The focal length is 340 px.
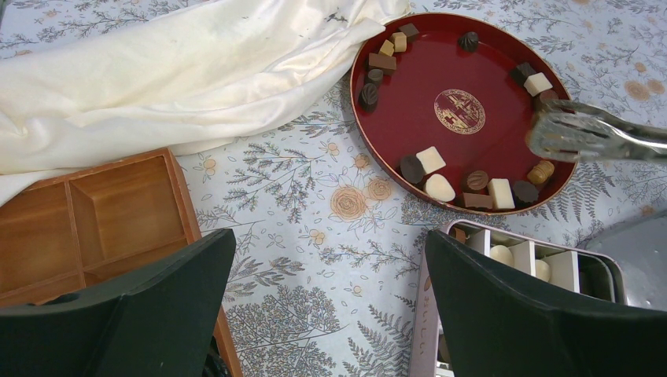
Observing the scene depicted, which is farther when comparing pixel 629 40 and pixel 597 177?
pixel 629 40

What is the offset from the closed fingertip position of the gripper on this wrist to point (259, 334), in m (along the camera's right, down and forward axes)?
(-0.068, 0.112, 0.160)

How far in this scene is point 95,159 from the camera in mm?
300

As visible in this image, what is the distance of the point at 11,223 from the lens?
0.307m

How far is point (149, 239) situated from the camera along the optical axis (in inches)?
12.71

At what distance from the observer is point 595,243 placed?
394 millimetres

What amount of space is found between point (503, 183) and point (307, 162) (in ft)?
0.743

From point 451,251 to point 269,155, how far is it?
293 mm

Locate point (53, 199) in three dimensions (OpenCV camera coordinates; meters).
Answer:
(-0.258, 0.007, 0.306)

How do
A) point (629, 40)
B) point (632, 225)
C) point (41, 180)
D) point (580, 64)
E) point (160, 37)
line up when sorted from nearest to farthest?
point (41, 180) < point (160, 37) < point (632, 225) < point (580, 64) < point (629, 40)

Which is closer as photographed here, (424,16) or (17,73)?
(17,73)

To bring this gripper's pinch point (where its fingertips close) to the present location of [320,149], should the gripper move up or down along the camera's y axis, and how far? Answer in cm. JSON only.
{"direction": "up", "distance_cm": 6.8}

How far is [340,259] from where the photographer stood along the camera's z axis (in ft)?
1.136

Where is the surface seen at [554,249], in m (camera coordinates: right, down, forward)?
(0.220, 0.058, 0.337)

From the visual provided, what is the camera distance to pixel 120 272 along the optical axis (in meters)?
0.295

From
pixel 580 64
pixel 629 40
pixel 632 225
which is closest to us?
pixel 632 225

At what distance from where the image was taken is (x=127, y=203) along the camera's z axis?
0.333m

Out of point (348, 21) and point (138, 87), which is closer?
point (138, 87)

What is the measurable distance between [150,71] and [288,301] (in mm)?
274

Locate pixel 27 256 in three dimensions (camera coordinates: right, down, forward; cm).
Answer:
(-27.7, 5.8, 30.1)

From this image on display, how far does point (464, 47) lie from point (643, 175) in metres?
0.295

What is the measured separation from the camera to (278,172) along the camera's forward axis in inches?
14.71

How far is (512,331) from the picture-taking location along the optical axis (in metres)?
0.078

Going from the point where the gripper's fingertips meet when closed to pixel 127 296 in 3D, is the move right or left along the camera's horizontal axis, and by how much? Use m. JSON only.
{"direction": "left", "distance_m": 0.044}

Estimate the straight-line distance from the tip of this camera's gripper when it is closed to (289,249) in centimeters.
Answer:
20.2

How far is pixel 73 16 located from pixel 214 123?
262mm

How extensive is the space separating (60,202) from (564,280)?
1.599ft
